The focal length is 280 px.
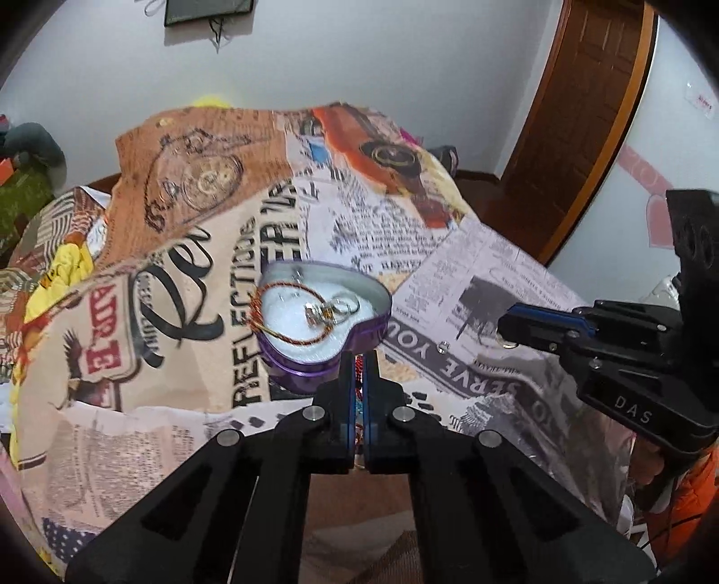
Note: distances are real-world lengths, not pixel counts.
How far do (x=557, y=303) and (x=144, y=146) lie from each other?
29.53 inches

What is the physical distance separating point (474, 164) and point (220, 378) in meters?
2.214

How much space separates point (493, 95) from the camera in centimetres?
138.3

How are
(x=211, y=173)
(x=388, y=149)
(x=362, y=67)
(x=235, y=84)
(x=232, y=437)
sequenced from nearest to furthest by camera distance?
(x=232, y=437) < (x=211, y=173) < (x=388, y=149) < (x=235, y=84) < (x=362, y=67)

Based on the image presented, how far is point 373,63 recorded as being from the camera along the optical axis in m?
1.068

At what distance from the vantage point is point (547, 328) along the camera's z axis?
12.3 centimetres

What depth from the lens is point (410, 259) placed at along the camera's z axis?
287 millimetres

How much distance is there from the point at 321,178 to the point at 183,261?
243 millimetres

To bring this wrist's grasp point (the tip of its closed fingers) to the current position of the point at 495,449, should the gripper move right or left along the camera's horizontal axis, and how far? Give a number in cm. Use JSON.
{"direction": "right", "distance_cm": 3.7}

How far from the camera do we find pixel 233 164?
1.494 feet

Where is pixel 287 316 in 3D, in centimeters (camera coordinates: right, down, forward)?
(-4.9, 1.8, 18.2)

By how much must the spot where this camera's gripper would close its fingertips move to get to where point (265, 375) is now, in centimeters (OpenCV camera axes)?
(-6.2, 2.2, 4.0)

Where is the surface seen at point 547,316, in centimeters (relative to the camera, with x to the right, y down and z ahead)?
(10.8, 1.6, 13.3)

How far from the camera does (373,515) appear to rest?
0.104 m

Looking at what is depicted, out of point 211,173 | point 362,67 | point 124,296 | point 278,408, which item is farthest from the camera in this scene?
point 362,67

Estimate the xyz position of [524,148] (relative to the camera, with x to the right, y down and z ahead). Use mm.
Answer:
(1230, -1058, 1604)

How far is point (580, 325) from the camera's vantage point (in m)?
0.119

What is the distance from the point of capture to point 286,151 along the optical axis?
0.470 m

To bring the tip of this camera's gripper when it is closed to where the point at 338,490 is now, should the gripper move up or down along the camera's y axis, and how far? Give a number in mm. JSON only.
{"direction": "down", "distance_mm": 71}

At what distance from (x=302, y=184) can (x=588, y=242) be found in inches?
46.36

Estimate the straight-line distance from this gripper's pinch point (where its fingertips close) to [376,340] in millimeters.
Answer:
72

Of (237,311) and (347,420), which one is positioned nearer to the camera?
(347,420)

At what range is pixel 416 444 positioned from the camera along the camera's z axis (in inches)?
2.59

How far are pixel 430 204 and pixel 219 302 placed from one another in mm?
300

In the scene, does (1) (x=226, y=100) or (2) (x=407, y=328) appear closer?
(2) (x=407, y=328)

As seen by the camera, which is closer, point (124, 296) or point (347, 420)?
point (347, 420)

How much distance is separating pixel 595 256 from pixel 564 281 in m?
0.223
